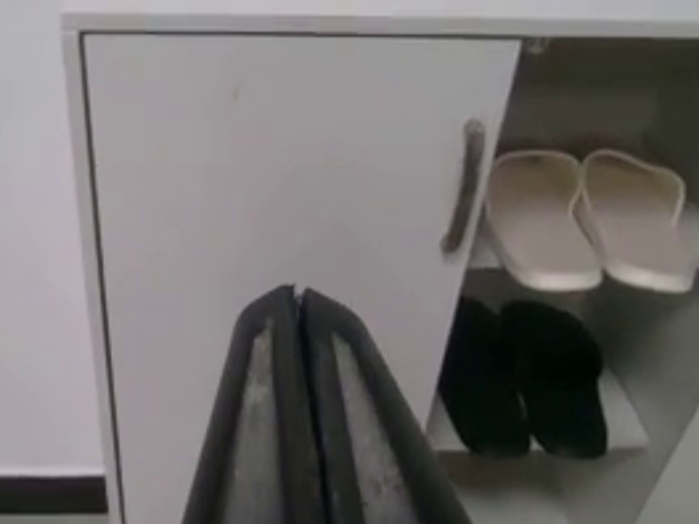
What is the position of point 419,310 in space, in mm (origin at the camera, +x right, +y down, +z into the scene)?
(45, 34, 605)

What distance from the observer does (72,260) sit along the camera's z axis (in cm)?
85.1

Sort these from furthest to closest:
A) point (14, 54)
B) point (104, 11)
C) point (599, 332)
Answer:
point (599, 332) > point (14, 54) > point (104, 11)

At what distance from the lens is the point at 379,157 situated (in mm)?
529

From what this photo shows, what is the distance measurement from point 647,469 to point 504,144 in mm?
329

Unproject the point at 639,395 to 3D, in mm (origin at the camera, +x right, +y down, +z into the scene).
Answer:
(270, 129, 858)

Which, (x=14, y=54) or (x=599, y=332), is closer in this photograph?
(x=14, y=54)

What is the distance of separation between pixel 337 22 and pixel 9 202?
0.463 m

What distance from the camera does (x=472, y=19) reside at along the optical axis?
49.0 centimetres

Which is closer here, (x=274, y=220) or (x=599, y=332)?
(x=274, y=220)

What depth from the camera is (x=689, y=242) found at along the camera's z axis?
28.60 inches

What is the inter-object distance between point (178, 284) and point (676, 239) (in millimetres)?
391

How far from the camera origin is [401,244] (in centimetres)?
57.0

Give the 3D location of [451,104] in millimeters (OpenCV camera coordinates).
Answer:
(55, -88, 519)

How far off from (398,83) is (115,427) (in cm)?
31.1

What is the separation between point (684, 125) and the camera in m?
0.813

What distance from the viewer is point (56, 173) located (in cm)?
78.7

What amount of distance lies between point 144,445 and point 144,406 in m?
0.042

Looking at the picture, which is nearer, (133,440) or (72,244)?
(133,440)

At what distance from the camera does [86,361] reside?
0.932 metres

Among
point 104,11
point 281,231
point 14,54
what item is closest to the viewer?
point 104,11

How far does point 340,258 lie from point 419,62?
0.436ft

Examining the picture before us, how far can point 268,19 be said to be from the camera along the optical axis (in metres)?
0.466
